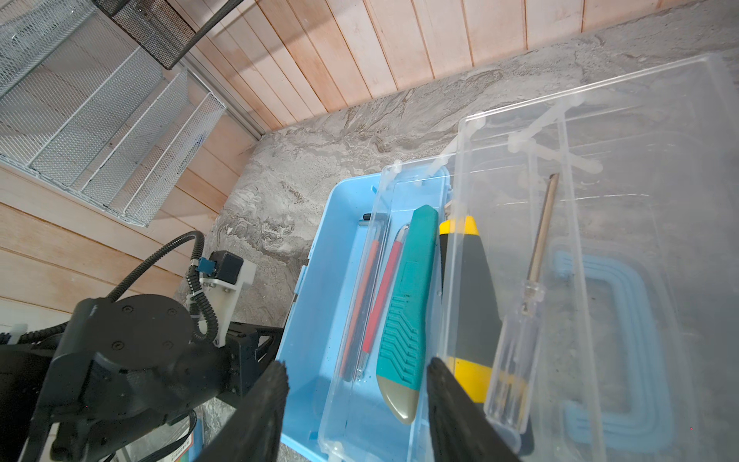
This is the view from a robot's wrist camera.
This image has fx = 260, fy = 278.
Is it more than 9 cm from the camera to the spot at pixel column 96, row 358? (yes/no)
yes
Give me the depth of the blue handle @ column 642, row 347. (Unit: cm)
18.4
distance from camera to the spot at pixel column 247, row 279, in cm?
30.6
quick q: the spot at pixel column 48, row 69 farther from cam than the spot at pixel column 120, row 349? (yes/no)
yes
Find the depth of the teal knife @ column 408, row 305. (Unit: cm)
19.9
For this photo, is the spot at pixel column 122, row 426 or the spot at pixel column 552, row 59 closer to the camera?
spot at pixel column 122, row 426
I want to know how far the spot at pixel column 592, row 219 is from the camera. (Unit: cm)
23.6
